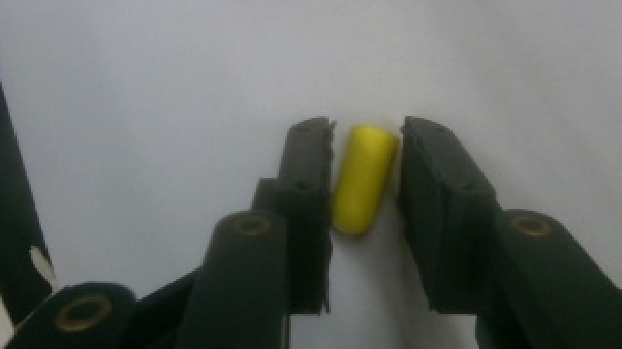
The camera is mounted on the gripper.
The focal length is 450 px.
Where along the depth axis is the small yellow cylinder @ <364, 178>, counting from the camera? Round it. Answer: 10 centimeters
Jaw opening for the small yellow cylinder @ <364, 178>? Round it. Answer: 1 centimeter
